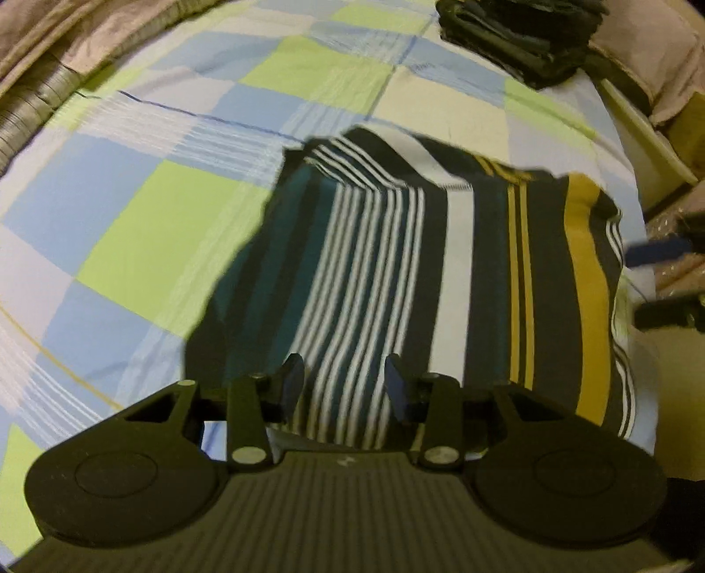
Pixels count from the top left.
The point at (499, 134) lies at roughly 32.4 centimeters from the camera.
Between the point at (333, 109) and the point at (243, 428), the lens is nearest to the point at (243, 428).
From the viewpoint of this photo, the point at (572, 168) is 32.2 centimeters away.
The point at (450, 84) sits 35.7 centimeters from the camera.
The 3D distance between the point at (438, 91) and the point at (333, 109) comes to 14.5 centimeters.
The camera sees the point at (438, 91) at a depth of 34.5 centimeters.
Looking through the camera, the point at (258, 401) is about 8.6 centimeters away.
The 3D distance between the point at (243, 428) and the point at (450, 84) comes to 44.5 centimeters.
